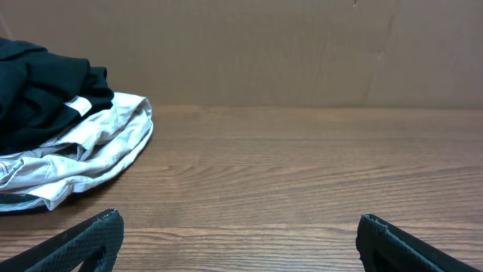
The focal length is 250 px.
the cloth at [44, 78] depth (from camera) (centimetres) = 29.7
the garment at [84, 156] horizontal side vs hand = left
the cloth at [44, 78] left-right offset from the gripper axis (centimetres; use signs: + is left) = 24.3
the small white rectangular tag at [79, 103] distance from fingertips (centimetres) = 33.5
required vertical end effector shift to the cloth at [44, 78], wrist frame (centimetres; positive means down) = -0.6
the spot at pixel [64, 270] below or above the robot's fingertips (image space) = below
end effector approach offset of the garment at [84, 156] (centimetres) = 20.1
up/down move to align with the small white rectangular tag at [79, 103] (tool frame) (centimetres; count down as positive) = 3.4
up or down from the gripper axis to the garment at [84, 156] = down
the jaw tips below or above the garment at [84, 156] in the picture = below
